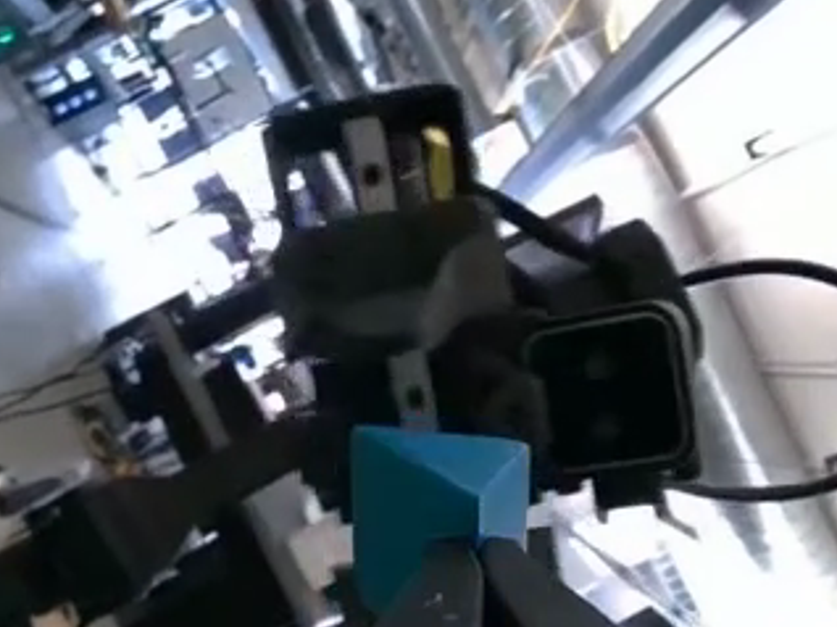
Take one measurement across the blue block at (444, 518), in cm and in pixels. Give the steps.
True size: about 2.6 cm
Edges: (354, 518), (525, 518)
Size in pixels = 525 - 354 = 171 px
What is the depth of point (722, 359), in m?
4.14
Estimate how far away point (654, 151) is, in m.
4.11
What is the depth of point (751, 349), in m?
4.16
